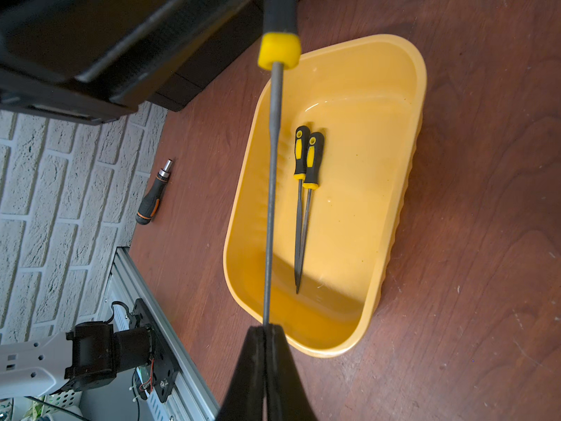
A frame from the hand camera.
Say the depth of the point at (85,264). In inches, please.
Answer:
23.8 inches
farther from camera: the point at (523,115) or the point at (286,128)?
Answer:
the point at (286,128)
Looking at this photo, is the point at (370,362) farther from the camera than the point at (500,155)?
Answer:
yes
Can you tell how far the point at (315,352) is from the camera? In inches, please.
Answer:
7.2 inches
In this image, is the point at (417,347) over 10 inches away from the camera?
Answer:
no
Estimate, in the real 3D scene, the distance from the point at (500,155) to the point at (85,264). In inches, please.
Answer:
32.4 inches
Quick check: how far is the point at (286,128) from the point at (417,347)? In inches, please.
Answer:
9.7 inches
